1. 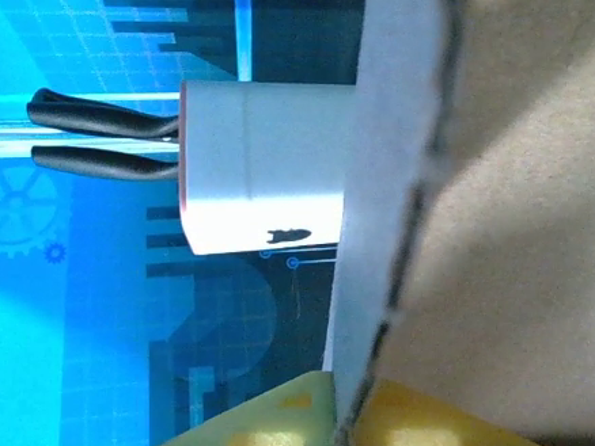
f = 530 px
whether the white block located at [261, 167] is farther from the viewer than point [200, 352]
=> Nope.
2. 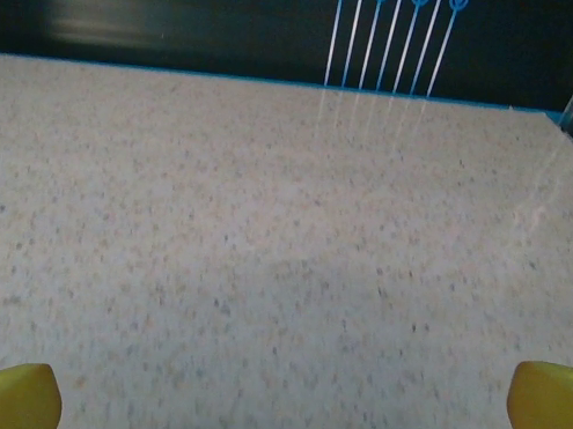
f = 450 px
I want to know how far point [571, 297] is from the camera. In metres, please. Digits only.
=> 0.260
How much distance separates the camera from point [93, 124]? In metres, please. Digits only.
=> 0.343
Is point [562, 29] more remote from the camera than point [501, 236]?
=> Yep.
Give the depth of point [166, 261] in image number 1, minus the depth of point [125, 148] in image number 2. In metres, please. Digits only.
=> 0.458
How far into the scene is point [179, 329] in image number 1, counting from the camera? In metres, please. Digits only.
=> 0.754
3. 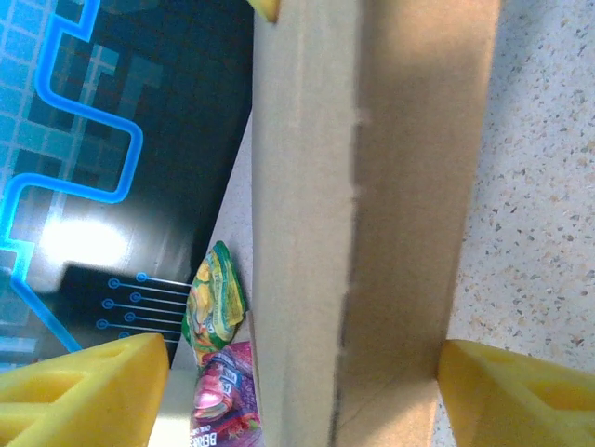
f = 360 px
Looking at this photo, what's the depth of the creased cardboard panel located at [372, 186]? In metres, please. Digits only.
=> 0.063
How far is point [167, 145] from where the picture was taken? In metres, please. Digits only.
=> 0.584
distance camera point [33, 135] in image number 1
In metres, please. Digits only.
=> 0.790
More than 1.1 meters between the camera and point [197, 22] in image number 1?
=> Nope.
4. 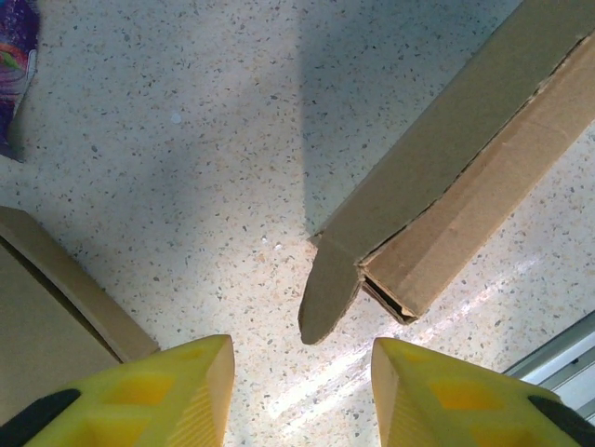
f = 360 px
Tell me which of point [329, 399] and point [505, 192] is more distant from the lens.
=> point [329, 399]
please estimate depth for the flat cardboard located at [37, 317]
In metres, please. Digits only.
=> 0.217
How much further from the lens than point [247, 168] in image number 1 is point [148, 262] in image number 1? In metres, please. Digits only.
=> 0.359
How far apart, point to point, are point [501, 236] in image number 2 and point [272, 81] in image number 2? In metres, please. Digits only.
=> 0.281
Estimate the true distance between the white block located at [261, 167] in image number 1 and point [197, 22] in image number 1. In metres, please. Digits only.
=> 0.280
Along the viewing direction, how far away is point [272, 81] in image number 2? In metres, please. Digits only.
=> 0.475
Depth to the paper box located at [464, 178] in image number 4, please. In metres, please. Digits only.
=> 0.146
